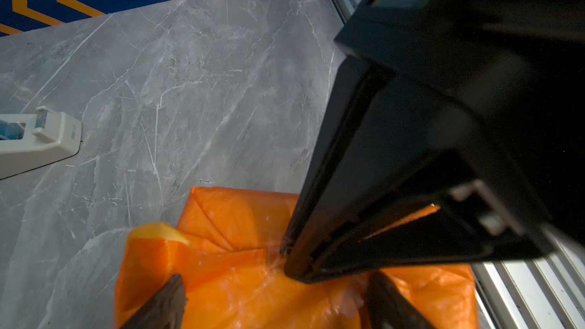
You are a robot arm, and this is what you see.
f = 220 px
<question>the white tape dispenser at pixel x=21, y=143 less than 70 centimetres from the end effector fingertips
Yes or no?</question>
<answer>yes</answer>
